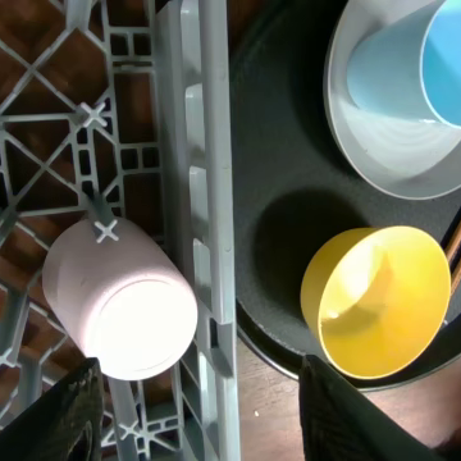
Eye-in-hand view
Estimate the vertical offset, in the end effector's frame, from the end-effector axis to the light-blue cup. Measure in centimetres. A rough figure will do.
5 centimeters up.
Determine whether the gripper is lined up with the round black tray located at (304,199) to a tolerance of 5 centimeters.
No.
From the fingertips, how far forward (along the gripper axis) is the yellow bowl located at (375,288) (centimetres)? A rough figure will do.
23 centimeters.
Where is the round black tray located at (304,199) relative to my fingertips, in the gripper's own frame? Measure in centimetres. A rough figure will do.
8 centimeters right, 5 centimeters down, 23 centimeters forward.
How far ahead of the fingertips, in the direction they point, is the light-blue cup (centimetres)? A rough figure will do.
22 centimeters.
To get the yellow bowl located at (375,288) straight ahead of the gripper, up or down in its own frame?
Down.
